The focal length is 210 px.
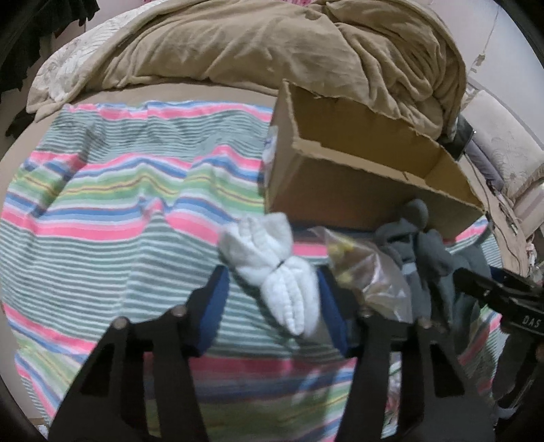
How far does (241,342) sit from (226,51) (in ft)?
1.37

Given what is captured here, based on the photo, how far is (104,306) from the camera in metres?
0.11

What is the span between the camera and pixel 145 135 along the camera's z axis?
0.19 metres

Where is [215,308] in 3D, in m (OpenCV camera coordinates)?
(-0.026, 0.041, 0.089)

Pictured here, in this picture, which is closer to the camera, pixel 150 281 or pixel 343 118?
pixel 150 281

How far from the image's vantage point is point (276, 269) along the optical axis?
0.333 ft

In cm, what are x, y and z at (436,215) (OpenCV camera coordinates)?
(14.8, -0.4, 14.3)

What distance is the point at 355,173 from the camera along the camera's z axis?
0.11 meters

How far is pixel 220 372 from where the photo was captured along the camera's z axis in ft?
0.29

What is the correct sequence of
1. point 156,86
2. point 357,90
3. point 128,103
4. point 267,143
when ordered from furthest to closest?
point 357,90 > point 156,86 > point 128,103 > point 267,143

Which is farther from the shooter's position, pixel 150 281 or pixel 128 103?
pixel 128 103

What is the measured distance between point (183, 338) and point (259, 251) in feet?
0.18

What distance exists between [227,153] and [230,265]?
10.0cm

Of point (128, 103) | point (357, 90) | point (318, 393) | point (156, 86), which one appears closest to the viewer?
point (318, 393)

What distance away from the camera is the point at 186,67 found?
0.976 ft

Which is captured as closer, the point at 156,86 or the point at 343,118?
the point at 343,118

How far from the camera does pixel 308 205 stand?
0.14m

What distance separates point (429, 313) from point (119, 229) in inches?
10.01

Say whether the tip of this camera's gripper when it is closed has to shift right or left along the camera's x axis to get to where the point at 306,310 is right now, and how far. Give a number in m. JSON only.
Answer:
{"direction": "right", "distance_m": 0.017}

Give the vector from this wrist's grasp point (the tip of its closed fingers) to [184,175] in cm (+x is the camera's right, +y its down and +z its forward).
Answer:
(-7.7, -7.4, 4.2)

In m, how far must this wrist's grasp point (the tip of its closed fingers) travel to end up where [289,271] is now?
0.03

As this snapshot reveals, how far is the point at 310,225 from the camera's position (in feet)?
0.53

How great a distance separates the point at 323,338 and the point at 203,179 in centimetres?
13.2

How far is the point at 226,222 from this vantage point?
14.5 centimetres

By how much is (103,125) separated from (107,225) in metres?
0.14

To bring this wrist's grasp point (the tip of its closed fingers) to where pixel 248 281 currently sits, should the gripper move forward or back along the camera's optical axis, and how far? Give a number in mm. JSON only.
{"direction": "back", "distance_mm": 23}

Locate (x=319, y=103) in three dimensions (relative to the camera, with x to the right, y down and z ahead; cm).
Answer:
(5.0, -11.8, 18.5)
